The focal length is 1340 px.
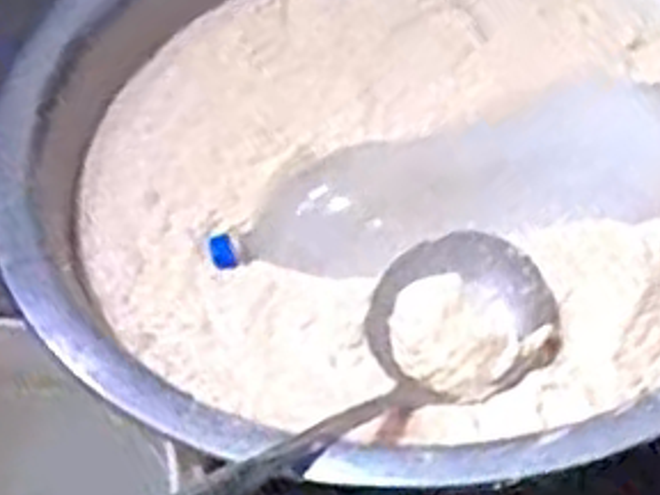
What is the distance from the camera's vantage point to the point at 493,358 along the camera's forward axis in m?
0.779

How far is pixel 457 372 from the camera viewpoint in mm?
778

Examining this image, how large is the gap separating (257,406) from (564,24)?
1.180 feet

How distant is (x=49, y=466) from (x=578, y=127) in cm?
39.3

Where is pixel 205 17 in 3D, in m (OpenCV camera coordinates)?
(-0.090, -0.168, 1.011)

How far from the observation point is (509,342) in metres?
0.782

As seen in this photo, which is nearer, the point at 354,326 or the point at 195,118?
the point at 354,326

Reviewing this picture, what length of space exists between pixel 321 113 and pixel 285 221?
97 millimetres

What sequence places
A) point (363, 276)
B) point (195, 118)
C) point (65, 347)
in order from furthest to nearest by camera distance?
point (195, 118)
point (363, 276)
point (65, 347)

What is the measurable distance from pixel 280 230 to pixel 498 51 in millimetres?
212

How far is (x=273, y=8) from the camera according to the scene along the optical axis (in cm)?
101.3

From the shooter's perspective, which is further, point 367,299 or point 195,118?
point 195,118

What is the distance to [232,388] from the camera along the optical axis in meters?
0.811

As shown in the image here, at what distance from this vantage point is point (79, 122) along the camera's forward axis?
89.8 centimetres

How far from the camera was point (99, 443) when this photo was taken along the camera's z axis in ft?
2.559

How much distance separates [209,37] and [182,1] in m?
0.040

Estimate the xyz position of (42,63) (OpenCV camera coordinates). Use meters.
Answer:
(-0.193, -0.125, 0.949)

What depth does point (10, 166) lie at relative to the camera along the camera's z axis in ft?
2.780

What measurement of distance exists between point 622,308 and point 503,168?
12.4 cm

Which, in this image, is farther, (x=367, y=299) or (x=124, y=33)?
(x=124, y=33)

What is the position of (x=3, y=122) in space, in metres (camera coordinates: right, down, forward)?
(-0.201, -0.077, 0.872)

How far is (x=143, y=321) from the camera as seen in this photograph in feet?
2.767

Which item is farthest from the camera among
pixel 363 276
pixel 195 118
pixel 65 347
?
pixel 195 118
